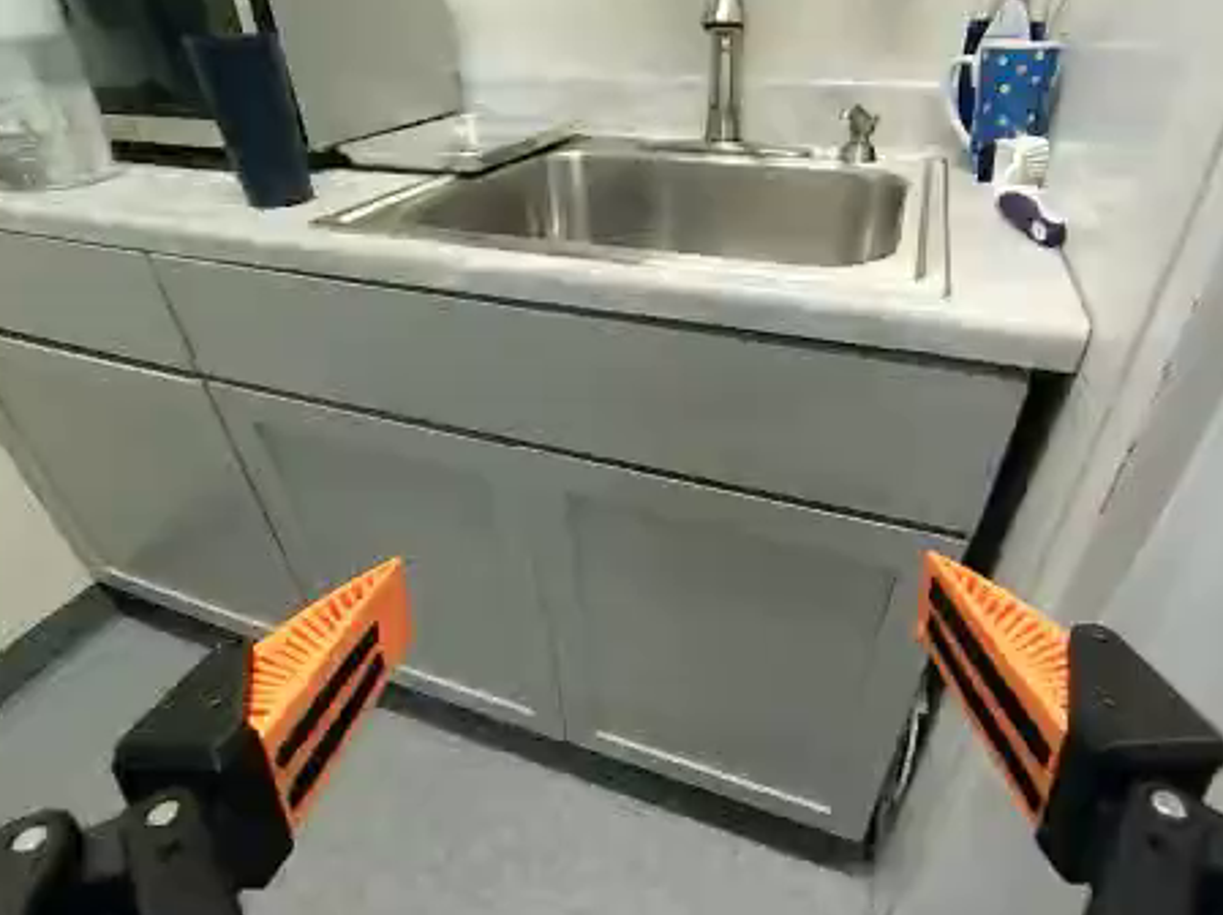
How far would I have to move to get from the dotted blue mug located at (1017, 93) to the microwave located at (132, 14) in a straight line? Use cm. 108.2 cm
How far from the cupboards located at (581, 567) is the sink located at (701, 213)? Use cm. 54.5 cm
Tell me the width of the tall dark blue cup located at (249, 118) in the real world. Use cm. 8.0 cm
the depth at the counter located at (1006, 314)? Use cm. 46.6 cm
